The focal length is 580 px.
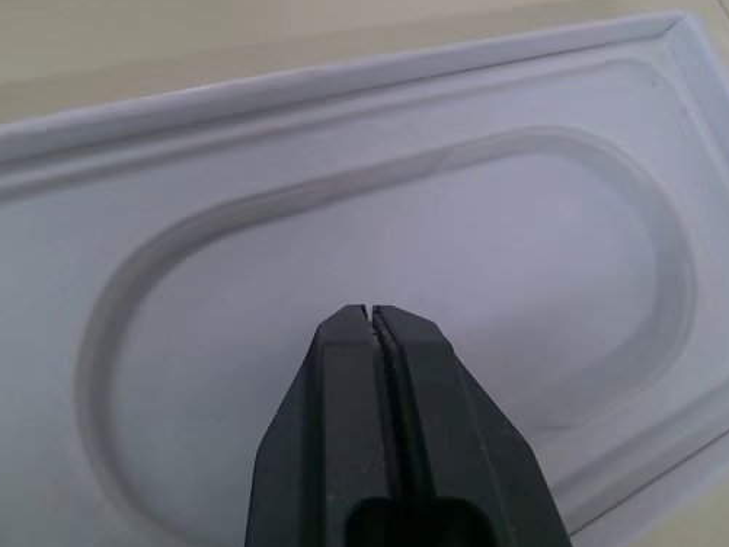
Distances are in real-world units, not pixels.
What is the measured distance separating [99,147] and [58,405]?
0.139 feet

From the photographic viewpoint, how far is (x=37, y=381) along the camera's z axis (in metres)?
0.082

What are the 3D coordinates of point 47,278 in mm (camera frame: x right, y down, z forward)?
(-50, 1, 86)

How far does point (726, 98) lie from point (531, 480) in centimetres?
13.2

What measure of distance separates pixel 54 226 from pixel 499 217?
0.279 feet

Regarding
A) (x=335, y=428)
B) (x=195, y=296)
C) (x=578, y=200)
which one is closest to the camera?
(x=335, y=428)

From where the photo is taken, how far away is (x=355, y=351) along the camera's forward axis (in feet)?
0.248

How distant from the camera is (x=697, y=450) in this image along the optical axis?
0.124 metres

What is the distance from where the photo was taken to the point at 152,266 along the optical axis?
0.306 ft

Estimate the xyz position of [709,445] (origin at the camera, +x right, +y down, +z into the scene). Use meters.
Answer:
(0.073, 0.036, 0.125)

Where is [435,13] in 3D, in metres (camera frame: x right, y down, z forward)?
(0.017, -0.061, 0.138)

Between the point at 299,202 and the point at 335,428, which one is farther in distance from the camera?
the point at 299,202

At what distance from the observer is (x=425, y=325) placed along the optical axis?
0.086m

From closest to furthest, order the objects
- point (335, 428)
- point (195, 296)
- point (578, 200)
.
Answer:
point (335, 428) → point (195, 296) → point (578, 200)

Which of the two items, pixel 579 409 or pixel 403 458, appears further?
pixel 579 409

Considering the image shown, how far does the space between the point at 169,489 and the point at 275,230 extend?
0.047 metres

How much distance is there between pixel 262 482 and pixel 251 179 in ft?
0.189

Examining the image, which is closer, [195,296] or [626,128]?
[195,296]

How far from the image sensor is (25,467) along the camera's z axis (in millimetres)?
78

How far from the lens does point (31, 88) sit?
98mm

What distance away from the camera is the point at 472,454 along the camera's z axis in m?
0.063

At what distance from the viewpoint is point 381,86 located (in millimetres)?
117
